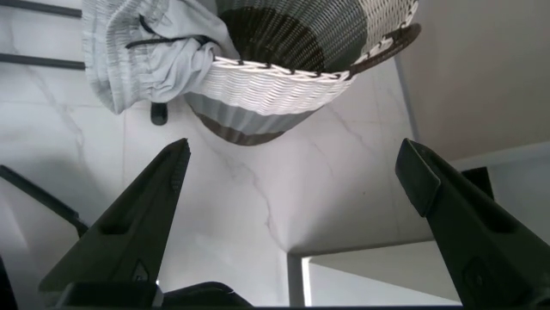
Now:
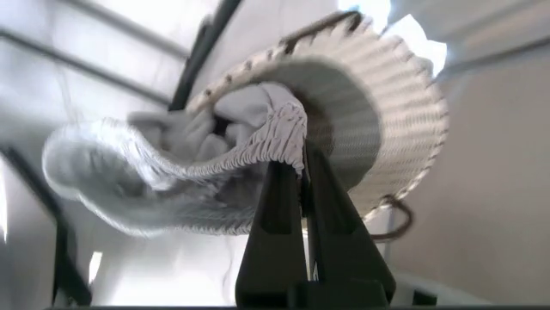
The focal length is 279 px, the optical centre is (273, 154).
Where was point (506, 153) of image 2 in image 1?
out of view
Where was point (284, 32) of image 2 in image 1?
out of view
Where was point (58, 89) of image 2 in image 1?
[37, 87]
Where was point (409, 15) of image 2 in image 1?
out of view
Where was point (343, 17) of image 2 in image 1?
out of view
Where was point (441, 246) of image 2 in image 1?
[470, 117]
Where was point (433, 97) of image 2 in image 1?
out of view
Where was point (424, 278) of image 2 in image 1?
[465, 156]
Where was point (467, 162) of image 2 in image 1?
[464, 24]
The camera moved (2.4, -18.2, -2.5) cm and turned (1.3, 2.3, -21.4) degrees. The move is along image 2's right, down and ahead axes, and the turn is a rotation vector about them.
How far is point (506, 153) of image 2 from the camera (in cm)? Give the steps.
Match in image 1: out of view, so can't triangulate
Estimated depth ≈ 87.6 cm
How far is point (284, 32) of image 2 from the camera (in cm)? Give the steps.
Match in image 1: out of view, so can't triangulate
Estimated depth ≈ 95.6 cm
